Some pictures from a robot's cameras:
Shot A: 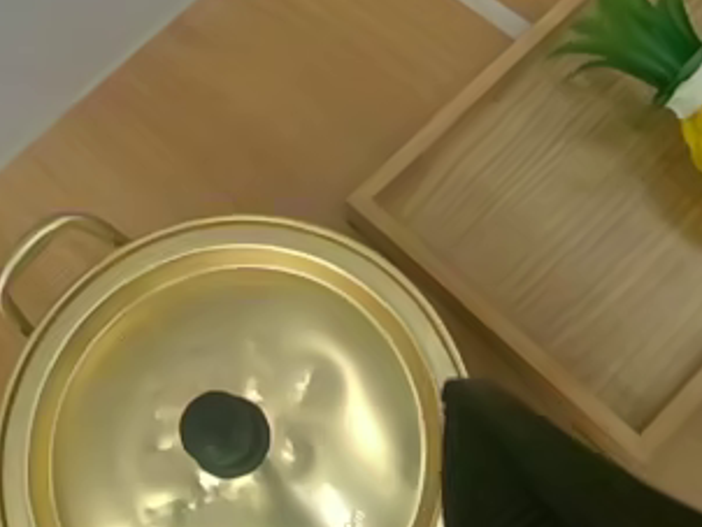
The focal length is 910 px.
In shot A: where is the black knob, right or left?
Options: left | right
left
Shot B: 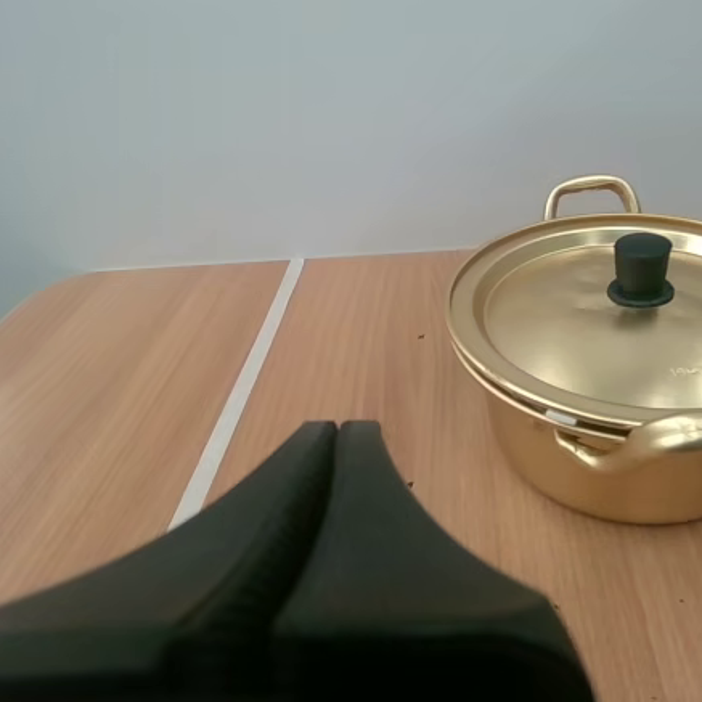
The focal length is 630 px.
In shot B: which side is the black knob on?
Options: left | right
right
